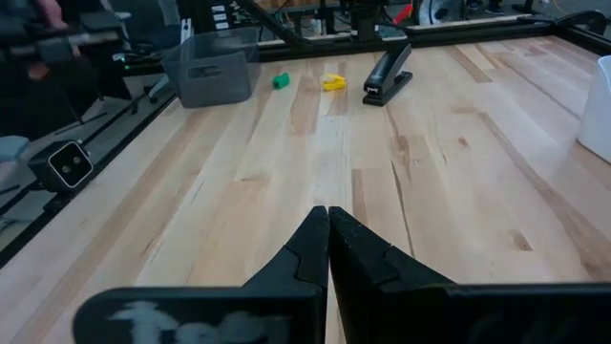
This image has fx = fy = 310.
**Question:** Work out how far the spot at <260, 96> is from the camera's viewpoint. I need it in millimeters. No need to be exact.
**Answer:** Depth: 530mm.

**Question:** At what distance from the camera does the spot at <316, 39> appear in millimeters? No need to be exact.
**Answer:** About 706mm from the camera.

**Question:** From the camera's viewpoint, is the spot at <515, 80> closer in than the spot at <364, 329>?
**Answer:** No.

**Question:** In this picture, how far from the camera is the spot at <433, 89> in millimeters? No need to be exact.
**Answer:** It's 471mm away.

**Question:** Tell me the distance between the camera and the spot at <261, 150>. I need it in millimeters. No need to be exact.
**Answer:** 388mm from the camera.

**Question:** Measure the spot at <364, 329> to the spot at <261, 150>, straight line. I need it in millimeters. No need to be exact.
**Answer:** Estimated: 331mm.

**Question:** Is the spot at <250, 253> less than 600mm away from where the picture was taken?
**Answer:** Yes.

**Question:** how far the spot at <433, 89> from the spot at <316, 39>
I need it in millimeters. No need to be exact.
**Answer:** Around 339mm.

